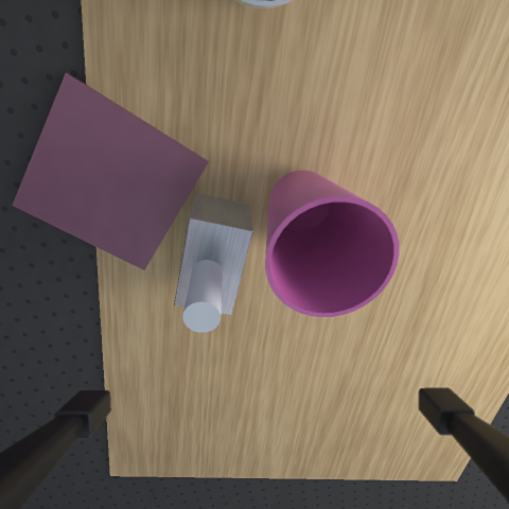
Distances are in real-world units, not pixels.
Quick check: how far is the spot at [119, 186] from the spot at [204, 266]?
0.098 metres

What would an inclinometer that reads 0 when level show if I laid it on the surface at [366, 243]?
84°

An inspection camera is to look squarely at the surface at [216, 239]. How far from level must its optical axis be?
90°

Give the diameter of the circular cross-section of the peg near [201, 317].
0.021 metres

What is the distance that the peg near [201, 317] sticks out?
0.051 metres

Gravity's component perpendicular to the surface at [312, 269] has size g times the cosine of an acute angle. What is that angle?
84°

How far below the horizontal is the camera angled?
64°

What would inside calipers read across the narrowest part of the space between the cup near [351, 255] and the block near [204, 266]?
0.009 metres

